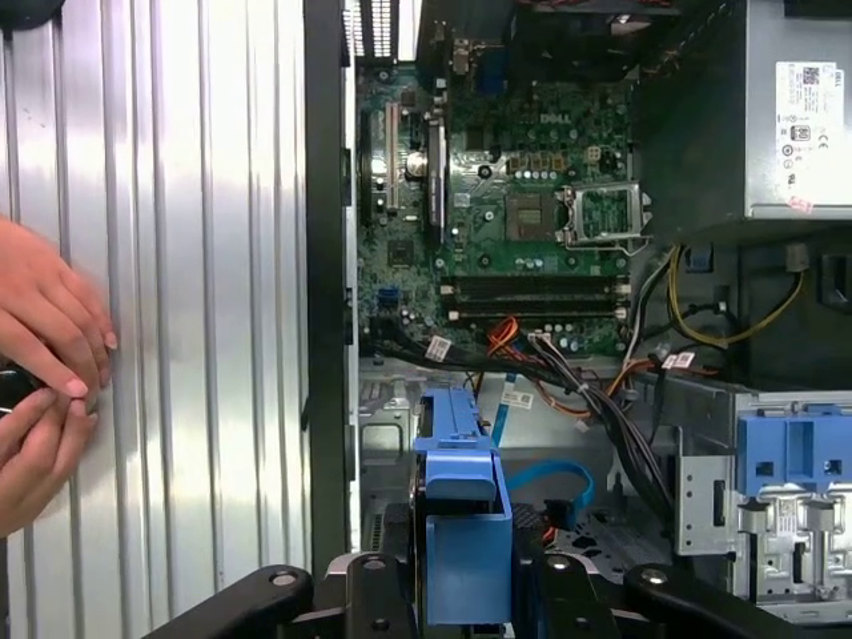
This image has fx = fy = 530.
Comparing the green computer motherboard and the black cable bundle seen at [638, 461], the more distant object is the green computer motherboard.
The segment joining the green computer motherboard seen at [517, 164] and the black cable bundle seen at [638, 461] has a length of 0.25 m.
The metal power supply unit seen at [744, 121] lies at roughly 0.32 m from the camera.
